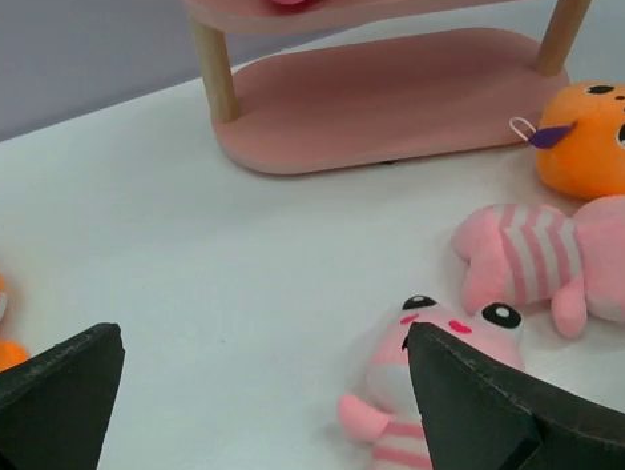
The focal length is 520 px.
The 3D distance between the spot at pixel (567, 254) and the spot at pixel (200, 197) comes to 35.1 cm.
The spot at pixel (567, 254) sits 42.1 cm from the camera.
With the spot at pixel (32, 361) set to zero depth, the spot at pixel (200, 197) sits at 44.7 cm.
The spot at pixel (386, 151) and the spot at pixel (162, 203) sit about 24.0 cm from each other.
